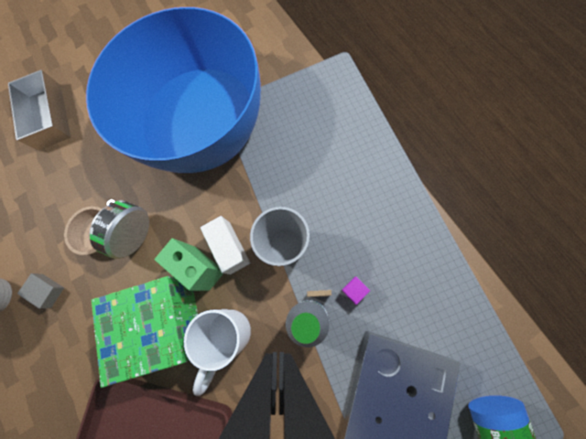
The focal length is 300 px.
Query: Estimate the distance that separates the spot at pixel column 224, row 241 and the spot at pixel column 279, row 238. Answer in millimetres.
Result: 86 millimeters.
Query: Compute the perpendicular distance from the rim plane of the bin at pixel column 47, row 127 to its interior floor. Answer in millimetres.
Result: 39 millimeters.
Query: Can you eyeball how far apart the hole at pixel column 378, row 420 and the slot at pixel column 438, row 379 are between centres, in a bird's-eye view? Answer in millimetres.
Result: 91 millimeters.
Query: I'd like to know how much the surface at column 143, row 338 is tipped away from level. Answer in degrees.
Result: 0 degrees.
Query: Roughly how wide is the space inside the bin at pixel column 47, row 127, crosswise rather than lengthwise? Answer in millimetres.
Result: 63 millimeters.
